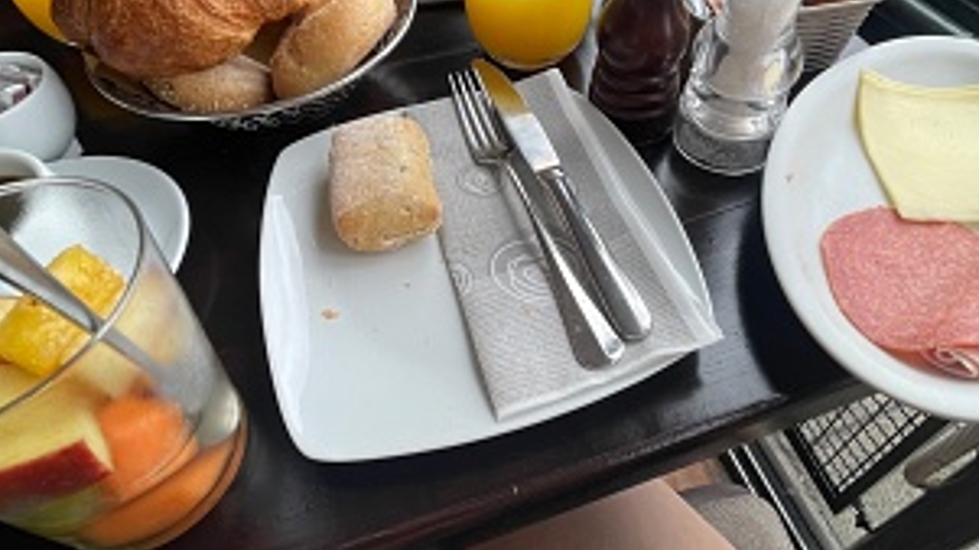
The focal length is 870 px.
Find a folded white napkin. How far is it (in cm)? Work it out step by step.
Pixel: (522, 271)
Opposite edges: (450, 102), (613, 388)
Apparent size = √((613 - 450)² + (388 - 102)²) = 329 px
Real size ≈ 14.1 cm
Depth = focal length × real size / apparent size = 870 × 14.1 / 329 = 37.3 cm
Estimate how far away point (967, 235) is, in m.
0.375
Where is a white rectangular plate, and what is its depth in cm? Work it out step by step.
Pixel: (398, 320)
Opposite edges: (271, 353), (691, 248)
Apparent size = √((691 - 271)² + (353 - 248)²) = 433 px
Real size ≈ 17.8 cm
Depth = focal length × real size / apparent size = 870 × 17.8 / 433 = 35.8 cm
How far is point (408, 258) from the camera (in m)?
0.390
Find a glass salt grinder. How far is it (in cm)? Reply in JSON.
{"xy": [762, 4], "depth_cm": 40.2}
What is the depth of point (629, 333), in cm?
34.2
